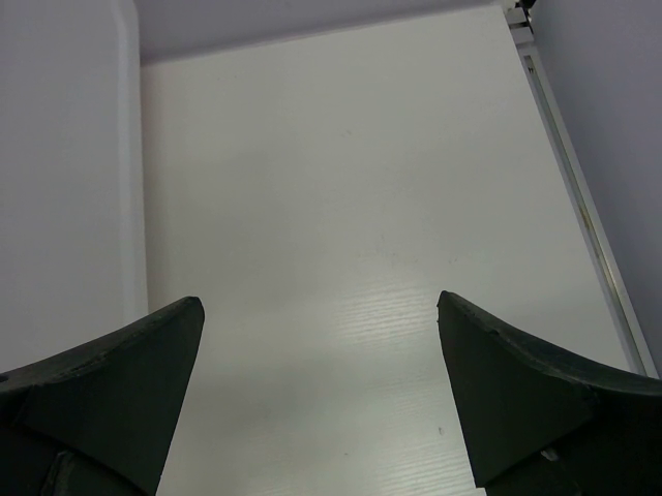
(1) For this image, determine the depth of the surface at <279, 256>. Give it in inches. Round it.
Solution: It's roughly 17 in from the lens.
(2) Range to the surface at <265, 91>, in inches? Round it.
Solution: About 19 in.
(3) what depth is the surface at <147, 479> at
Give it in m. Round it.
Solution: It's roughly 0.10 m from the lens.
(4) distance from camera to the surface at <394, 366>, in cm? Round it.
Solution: Looks like 40 cm.
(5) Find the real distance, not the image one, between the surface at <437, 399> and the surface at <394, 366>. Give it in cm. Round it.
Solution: Best guess: 5 cm.
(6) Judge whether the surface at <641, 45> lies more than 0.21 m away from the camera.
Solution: yes
